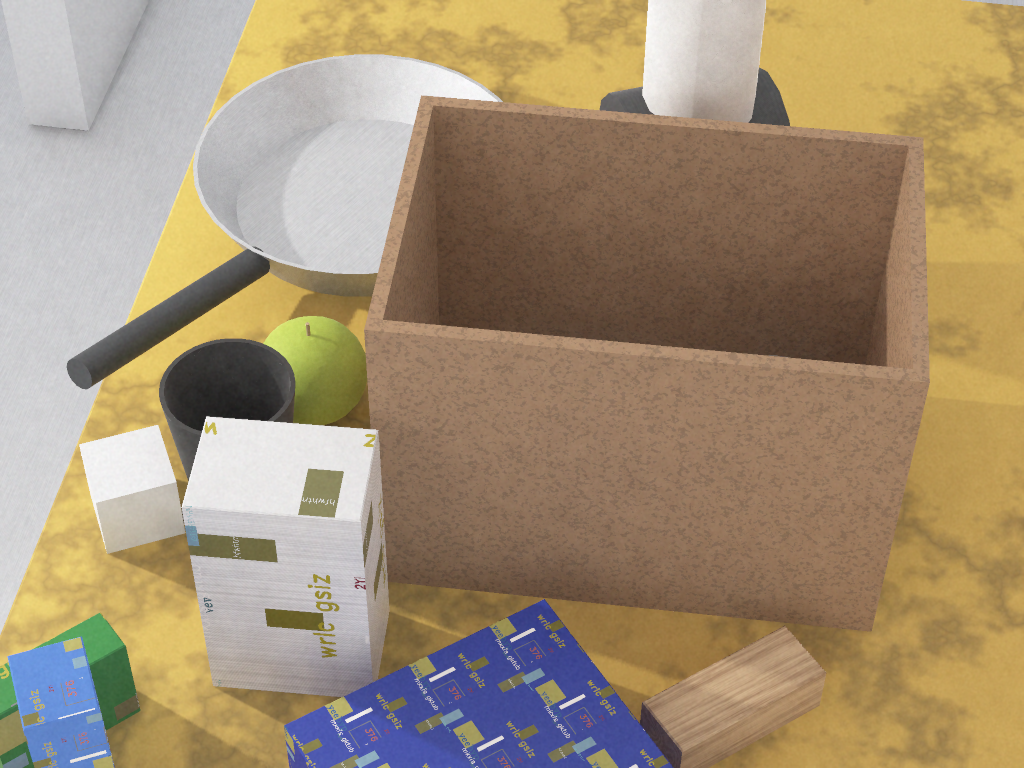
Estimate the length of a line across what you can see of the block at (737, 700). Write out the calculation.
True size ≈ 10.5 cm
Opposite edges: (656, 744), (814, 660)
Size in pixels = √((814 − 656)² + (744 − 660)²) = 179 px
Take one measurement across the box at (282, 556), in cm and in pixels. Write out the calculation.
True size ≈ 11.3 cm
Opposite edges: (191, 562), (385, 550)
Size in pixels = √((385 − 191)² + (562 − 550)²) = 194 px
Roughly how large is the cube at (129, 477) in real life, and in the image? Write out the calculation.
True size ≈ 6.9 cm
Opposite edges: (119, 434), (146, 542)
Size in pixels = √((146 − 119)² + (542 − 434)²) = 111 px
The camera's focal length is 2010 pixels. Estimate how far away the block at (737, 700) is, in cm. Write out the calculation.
Distance from the camera = focal length × true size / size in pixels = 2010 × 10.5 / 179 = 117.9 cm
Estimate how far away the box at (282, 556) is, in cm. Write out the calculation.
Distance from the camera = focal length × true size / size in pixels = 2010 × 11.3 / 194 = 117.1 cm
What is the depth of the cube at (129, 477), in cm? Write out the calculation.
Distance from the camera = focal length × true size / size in pixels = 2010 × 6.9 / 111 = 124.9 cm
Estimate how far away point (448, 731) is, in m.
1.09
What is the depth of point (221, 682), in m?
1.18
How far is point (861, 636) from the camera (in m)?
1.21
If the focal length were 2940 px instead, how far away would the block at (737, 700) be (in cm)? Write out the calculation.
Distance from the camera = focal length × true size / size in pixels = 2940 × 10.5 / 179 = 172.5 cm
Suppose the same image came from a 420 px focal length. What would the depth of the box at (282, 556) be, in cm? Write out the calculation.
Distance from the camera = focal length × true size / size in pixels = 420 × 11.3 / 194 = 24.5 cm
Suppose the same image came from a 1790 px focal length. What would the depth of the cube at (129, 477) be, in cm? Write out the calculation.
Distance from the camera = focal length × true size / size in pixels = 1790 × 6.9 / 111 = 111.3 cm
